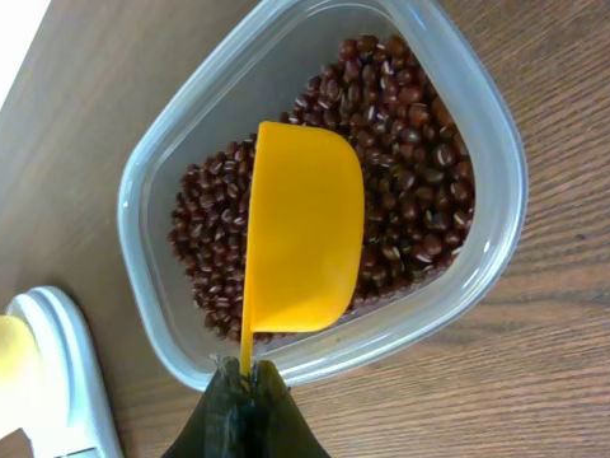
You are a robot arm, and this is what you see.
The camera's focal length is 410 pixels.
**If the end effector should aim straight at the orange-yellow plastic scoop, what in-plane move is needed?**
Pointing the fingers straight at the orange-yellow plastic scoop calls for a shift of 0.5 inches to the right and 1.2 inches up.

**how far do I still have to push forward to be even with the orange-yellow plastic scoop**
Looking down the gripper's axis, the fingertips are behind the orange-yellow plastic scoop by 0.8 inches.

